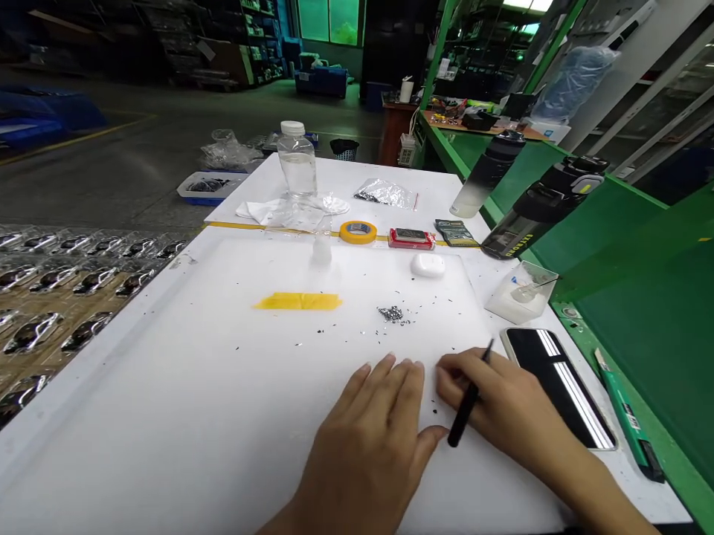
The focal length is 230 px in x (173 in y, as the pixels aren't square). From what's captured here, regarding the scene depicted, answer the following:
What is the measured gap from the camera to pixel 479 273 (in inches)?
15.67

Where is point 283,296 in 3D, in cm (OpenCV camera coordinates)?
(-9.9, 5.2, 32.5)

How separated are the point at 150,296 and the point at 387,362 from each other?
34.1cm

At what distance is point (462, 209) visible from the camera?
0.53 metres

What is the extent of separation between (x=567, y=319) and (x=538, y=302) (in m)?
0.08

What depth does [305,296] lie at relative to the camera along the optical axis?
0.32 meters

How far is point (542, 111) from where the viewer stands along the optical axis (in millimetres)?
1316

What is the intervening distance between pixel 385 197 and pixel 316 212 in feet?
0.62

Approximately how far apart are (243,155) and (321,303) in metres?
2.31

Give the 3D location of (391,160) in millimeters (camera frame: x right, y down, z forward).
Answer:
(262, -1073, 1733)

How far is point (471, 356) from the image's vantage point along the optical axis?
21.9cm

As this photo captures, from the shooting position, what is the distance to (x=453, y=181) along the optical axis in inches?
27.50

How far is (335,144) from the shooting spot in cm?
201.2

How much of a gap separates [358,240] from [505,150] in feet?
1.15

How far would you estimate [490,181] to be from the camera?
45.9 cm

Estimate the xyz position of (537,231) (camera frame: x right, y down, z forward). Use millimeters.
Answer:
(309, -82, 370)

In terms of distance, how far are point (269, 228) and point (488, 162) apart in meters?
0.46

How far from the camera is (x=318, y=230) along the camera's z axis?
46.5cm
